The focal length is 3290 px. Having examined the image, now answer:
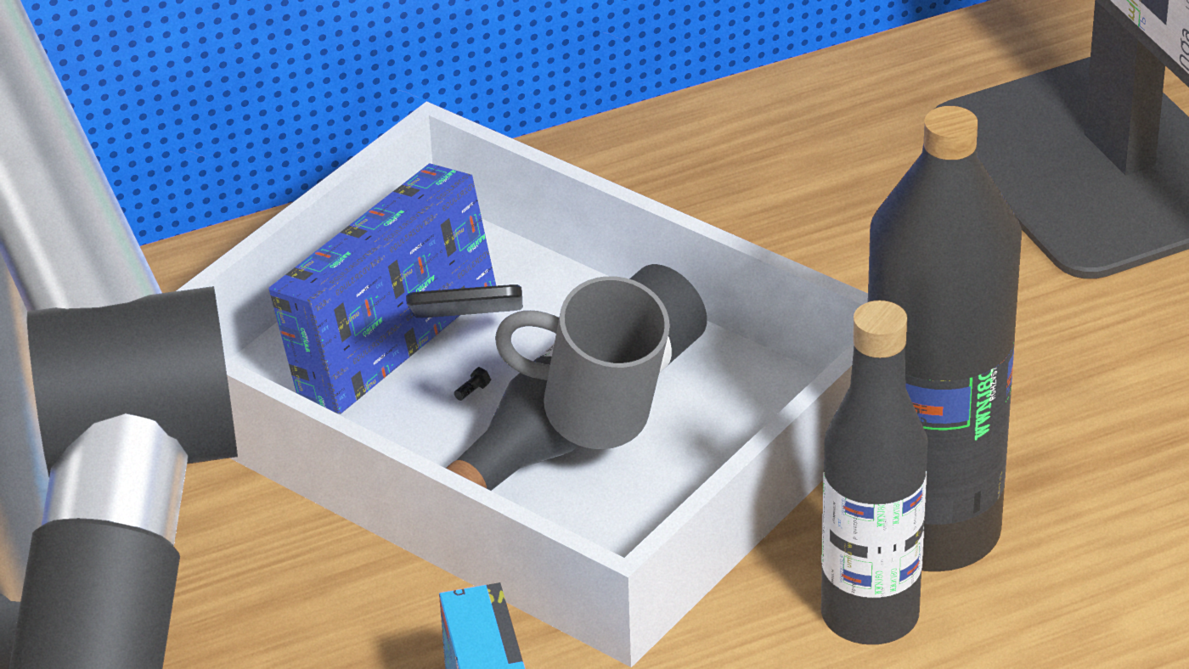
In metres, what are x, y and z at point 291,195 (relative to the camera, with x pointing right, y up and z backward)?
(-0.227, 0.104, -2.466)

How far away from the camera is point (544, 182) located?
2243mm

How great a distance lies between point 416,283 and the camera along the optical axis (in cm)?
217.1

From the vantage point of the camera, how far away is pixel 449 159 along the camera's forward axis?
2294 millimetres

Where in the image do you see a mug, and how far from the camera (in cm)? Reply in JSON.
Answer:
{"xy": [587, 383], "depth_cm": 199.8}

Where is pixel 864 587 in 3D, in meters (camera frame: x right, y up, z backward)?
(0.160, -0.150, -1.949)

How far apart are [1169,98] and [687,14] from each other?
0.38 metres

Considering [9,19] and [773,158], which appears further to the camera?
[773,158]

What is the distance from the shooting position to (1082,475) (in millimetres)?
2089

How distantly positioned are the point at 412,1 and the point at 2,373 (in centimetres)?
78.5

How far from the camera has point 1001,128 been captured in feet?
7.74

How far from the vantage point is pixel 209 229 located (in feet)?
7.58

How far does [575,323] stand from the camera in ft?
6.69

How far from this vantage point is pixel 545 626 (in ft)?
6.56

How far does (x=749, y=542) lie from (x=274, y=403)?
30.9cm

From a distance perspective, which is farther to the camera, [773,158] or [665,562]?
[773,158]

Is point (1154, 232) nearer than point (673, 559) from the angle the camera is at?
No

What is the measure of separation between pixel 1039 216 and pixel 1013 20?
254 mm
